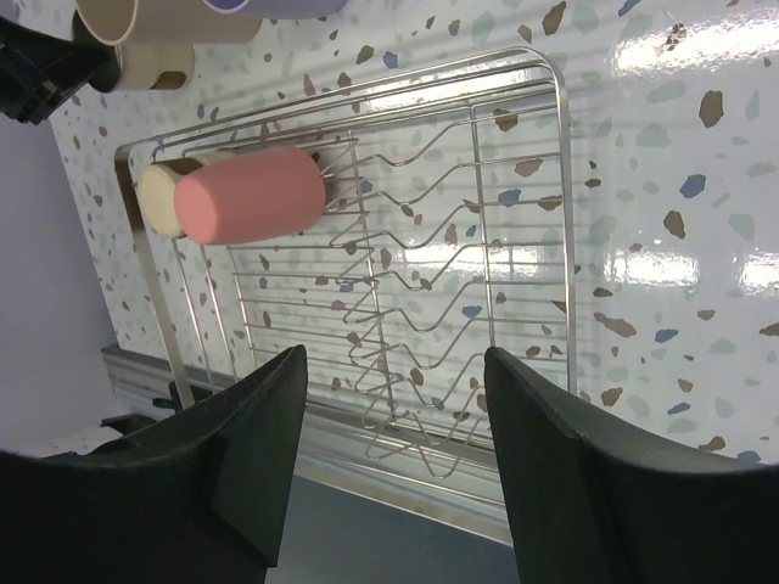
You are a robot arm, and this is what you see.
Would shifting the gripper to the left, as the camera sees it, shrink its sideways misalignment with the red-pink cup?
Yes.
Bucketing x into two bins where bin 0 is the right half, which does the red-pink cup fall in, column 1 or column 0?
Column 1.
